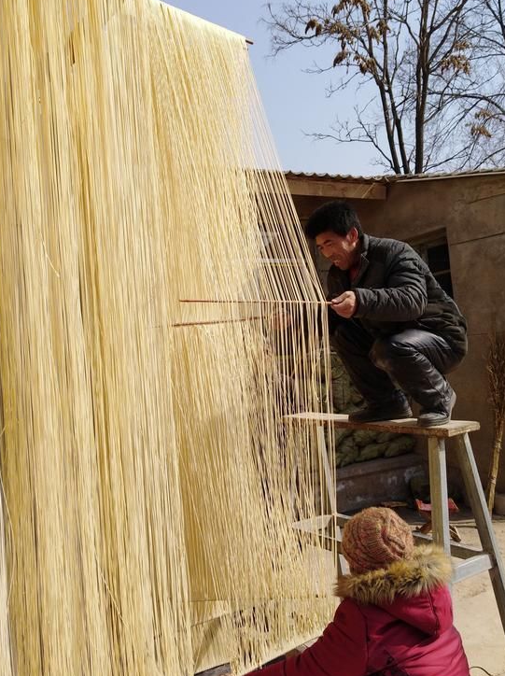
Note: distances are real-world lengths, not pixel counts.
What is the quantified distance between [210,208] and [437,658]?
1041 millimetres

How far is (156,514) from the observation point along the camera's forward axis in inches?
36.7

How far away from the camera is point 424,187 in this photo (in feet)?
16.5

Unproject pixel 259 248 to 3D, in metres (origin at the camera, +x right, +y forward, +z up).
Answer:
(0.02, 1.44, 0.21)

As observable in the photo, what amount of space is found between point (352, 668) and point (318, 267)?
4074mm

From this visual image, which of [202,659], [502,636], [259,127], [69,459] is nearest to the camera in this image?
[69,459]

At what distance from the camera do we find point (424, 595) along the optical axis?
1199 mm

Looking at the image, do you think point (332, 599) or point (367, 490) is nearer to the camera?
point (332, 599)

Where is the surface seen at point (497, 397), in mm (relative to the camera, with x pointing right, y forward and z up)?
(1821, 4490, -440)

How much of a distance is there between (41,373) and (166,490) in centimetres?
29

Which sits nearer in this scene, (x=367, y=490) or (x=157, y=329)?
(x=157, y=329)

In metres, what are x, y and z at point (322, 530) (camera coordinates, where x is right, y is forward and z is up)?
(0.18, 1.59, -0.50)

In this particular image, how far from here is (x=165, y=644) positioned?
0.95m

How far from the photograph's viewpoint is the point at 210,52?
4.39 ft

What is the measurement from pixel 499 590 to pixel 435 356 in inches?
32.6

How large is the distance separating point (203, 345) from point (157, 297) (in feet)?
1.50

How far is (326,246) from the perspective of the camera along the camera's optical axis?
1934mm

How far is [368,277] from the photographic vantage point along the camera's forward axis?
194 centimetres

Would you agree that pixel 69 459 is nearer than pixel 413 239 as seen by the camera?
Yes

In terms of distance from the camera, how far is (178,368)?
138 centimetres

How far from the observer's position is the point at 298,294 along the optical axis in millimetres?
1404

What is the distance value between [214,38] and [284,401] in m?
0.85

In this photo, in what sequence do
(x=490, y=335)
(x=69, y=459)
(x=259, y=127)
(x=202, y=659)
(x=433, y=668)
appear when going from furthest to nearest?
(x=490, y=335)
(x=202, y=659)
(x=259, y=127)
(x=433, y=668)
(x=69, y=459)
